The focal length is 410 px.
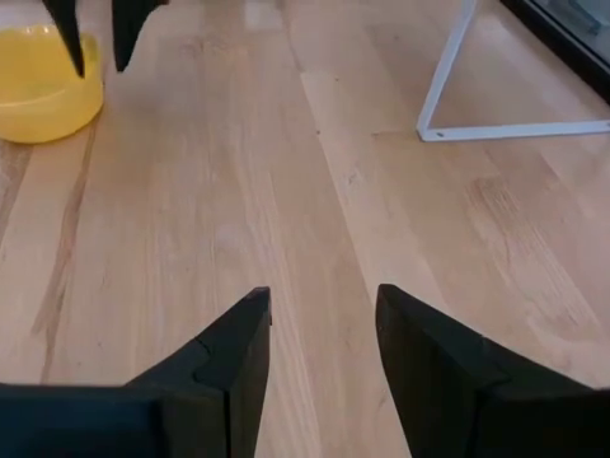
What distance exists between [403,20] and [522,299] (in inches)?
14.97

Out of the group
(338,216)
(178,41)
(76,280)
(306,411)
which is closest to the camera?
(306,411)

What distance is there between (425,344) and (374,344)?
17.4cm

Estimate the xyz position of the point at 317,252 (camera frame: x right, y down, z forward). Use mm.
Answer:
(8, 16, 280)

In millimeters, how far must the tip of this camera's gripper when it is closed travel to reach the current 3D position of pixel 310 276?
159

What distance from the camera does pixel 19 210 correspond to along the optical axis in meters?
0.279

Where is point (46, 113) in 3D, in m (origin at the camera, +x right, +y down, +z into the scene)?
(-0.195, -0.087, 0.298)

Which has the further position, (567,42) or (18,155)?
(567,42)

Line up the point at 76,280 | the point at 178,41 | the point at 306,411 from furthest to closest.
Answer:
the point at 178,41
the point at 76,280
the point at 306,411

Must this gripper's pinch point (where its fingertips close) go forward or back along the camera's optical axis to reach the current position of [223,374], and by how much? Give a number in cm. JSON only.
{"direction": "back", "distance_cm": 4.9}

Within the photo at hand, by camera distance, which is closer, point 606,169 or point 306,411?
point 306,411

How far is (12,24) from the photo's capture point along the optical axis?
436mm

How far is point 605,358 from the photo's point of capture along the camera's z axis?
25.1 centimetres

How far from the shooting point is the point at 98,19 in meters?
0.455

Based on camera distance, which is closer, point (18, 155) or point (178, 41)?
point (18, 155)

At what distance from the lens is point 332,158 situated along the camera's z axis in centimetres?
34.1

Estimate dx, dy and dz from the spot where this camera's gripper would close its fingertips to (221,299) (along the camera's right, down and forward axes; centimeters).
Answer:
(-5.5, 2.5, 14.2)

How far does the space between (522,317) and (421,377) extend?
0.717 feet

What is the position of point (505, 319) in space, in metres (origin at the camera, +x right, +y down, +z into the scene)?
(0.123, 0.056, 0.261)

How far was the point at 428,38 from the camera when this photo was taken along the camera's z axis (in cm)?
48.1

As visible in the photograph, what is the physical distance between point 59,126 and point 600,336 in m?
0.407

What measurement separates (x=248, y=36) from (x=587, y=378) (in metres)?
0.431

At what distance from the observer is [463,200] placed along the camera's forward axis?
32.4 cm

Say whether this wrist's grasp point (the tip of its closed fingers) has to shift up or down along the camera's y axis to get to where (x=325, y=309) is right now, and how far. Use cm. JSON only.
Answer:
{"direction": "down", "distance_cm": 3.1}

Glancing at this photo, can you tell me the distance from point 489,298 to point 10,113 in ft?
1.169

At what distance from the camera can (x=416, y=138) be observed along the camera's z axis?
366mm

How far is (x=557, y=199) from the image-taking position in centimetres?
33.4
